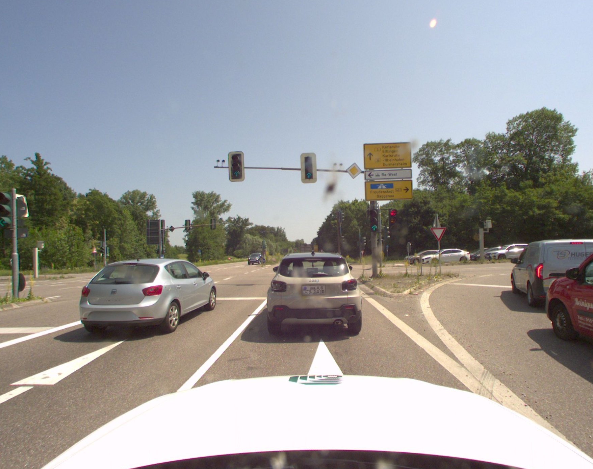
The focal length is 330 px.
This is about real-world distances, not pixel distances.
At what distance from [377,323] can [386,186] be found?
1083 cm

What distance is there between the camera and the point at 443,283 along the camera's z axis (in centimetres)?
1408

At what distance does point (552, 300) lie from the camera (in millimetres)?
5692

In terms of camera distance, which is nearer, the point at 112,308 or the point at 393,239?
the point at 112,308

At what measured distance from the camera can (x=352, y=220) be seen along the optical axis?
70678 mm

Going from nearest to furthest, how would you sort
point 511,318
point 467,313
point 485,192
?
point 511,318, point 467,313, point 485,192

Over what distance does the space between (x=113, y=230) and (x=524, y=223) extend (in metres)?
83.1

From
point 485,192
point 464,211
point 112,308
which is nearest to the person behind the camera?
point 112,308

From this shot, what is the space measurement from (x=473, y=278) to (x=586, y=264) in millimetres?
11998

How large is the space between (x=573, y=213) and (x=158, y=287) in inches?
2208

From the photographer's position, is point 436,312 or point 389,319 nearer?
point 389,319

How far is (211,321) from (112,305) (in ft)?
7.17

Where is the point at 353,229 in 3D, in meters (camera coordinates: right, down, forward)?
(11.90, -0.95, 66.62)

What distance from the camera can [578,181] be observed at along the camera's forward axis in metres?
47.2

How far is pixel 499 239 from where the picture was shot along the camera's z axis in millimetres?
46567

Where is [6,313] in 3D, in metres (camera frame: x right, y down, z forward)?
(-7.83, 2.12, 9.16)

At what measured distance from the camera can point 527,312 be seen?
25.1ft

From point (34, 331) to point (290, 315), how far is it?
532 cm

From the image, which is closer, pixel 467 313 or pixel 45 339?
pixel 45 339

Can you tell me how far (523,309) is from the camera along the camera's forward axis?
796cm

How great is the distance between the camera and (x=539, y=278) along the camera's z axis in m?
8.03

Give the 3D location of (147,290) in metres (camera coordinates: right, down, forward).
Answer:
(-2.62, 0.99, 5.90)

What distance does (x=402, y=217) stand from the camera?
5537cm
